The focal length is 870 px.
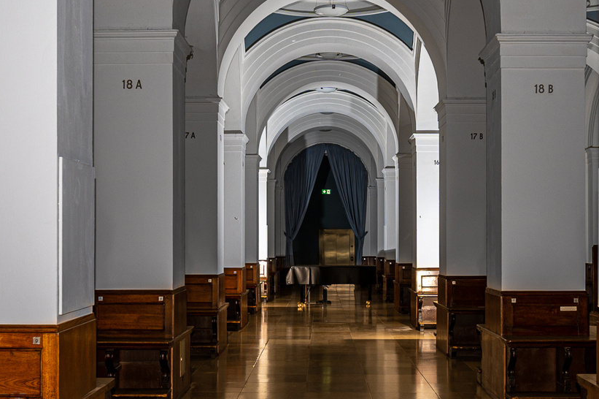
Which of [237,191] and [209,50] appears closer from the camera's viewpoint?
[209,50]

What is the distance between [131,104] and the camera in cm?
834

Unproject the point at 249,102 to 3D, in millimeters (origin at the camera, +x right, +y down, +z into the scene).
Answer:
(-988, -1927, 17463)

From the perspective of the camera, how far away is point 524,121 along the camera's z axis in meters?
7.85

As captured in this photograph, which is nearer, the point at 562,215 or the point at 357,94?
the point at 562,215

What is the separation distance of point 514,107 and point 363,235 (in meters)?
29.2

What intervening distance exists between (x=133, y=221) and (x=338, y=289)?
64.2ft

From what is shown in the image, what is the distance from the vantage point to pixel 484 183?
11.5 metres

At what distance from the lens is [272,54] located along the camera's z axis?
56.1 feet

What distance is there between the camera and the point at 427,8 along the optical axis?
1195 cm

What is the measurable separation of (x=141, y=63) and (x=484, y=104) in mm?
5050

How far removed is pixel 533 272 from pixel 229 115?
9.17 metres

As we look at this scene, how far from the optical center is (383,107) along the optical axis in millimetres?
21410

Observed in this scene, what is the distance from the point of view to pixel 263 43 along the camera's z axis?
16.6 m

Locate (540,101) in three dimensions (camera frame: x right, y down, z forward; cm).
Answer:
(221, -90, 785)

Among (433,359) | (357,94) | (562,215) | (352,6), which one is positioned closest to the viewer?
(562,215)

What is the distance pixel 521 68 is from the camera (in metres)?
7.83

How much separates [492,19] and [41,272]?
206 inches

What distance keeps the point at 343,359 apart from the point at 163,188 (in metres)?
3.92

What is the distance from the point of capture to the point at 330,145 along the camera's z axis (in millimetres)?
37172

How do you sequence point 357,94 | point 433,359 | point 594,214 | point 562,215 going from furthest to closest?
1. point 357,94
2. point 594,214
3. point 433,359
4. point 562,215

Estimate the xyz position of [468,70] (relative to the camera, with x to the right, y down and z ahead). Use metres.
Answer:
(2.25, -1.72, 11.48)

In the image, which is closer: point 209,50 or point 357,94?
point 209,50
